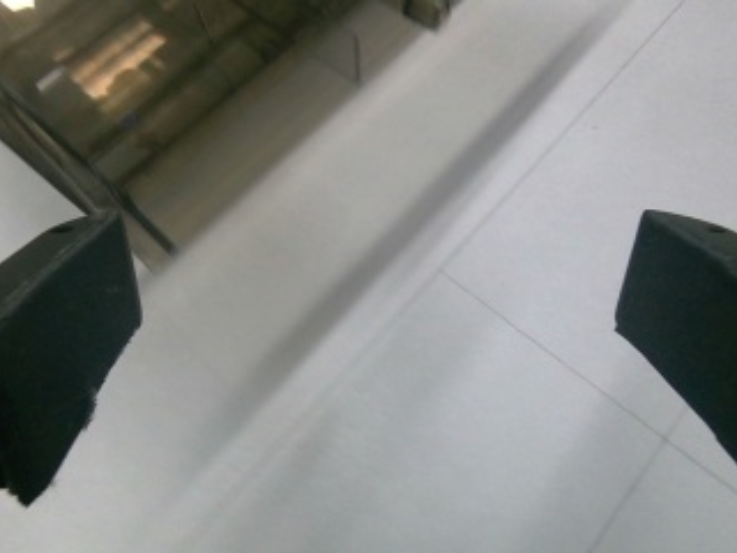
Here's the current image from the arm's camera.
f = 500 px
whats closer to the camera pixel (97,266) or pixel (510,358) -> pixel (97,266)
Guess how far pixel (279,250) is from the lens. (Unit: inches) Roughly is fine. Don't use digits. -> eight inches
Can you measure pixel (97,266) to pixel (620,374) in inches? Roughly is fine. Don't use digits. -> six inches
dist pixel (708,505) to pixel (510,358) in inches? Roughly is fine. Don't use digits. -> three inches
how far between pixel (279,250) and pixel (143,390)
(Unit: inches) Roughly is fine. Don't use digits. -> three inches
Compute the depth of pixel (620,374) in camera coordinates. (Unit: inches) Roughly is fine. Don't use digits. -> seven inches
Let me know the depth of pixel (143,390). (Unit: inches) Roughly is fine. Don't use digits. -> seven inches
